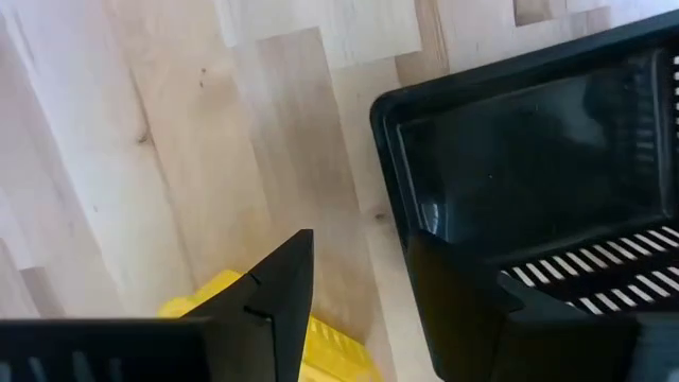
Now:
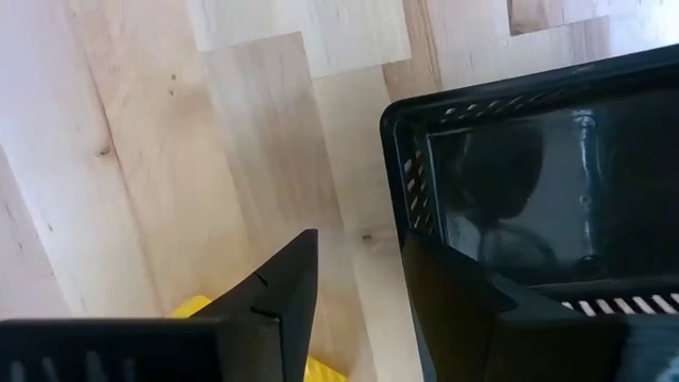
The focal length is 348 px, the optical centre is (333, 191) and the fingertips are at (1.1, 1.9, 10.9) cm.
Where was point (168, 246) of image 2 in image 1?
[199, 225]
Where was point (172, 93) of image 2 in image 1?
[202, 85]
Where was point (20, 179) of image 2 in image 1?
[70, 166]
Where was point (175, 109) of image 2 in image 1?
[205, 100]
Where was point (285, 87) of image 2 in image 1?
[305, 78]
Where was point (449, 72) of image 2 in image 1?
[457, 61]
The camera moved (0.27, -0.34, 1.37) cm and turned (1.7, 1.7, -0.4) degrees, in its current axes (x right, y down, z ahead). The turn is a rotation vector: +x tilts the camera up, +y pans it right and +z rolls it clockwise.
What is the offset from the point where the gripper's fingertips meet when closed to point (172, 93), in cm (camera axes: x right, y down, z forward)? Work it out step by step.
Match in image 1: (202, 85)
Lens distortion: small
Without the rotation = (202, 85) rotated by (-1.7, -1.7, 0.4) degrees = (192, 94)
Parallax in x = 192 − 172 = 20 px
Pixels from centre = 192 − 333 = -141 px
Depth = (focal length × move right − pixels from centre × move ahead) ÷ parallax = (348 × 0.27 − (-141) × 1.37) ÷ 20 = (93.96 − (-193.17)) ÷ 20 = 287.13 ÷ 20 = 14.4 cm
Right of the camera = (x − centre x) × depth ÷ focal length = (172 − 333) × 14.4 ÷ 348 = -6.7 cm
Down from the camera = (y − centre y) × depth ÷ focal length = (93 − 191) × 14.4 ÷ 348 = -4.1 cm
From the fingertips = (right, down, depth) − fingertips = (-6.7, -4.1, 14.4) − (1.1, 1.9, 10.9) = (-7.8, -6.0, 3.5) cm
Between the fingers? no
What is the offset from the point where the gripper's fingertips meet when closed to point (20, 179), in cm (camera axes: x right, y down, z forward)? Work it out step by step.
Match in image 1: (70, 166)
Lens distortion: small
Without the rotation = (70, 166) rotated by (-1.7, -1.7, 0.4) degrees = (54, 174)
Parallax in x = 54 − 20 = 34 px
Pixels from centre = 54 − 333 = -279 px
Depth = (focal length × move right − pixels from centre × move ahead) ÷ parallax = (348 × 0.27 − (-279) × 1.37) ÷ 34 = (93.96 − (-382.23)) ÷ 34 = 476.19 ÷ 34 = 14.0 cm
Right of the camera ≈ -12.8 cm
Down from the camera ≈ -0.5 cm
From the fingertips = (right, down, depth) − fingertips = (-12.8, -0.5, 14.0) − (1.1, 1.9, 10.9) = (-13.9, -2.4, 3.1) cm
Between the fingers? no
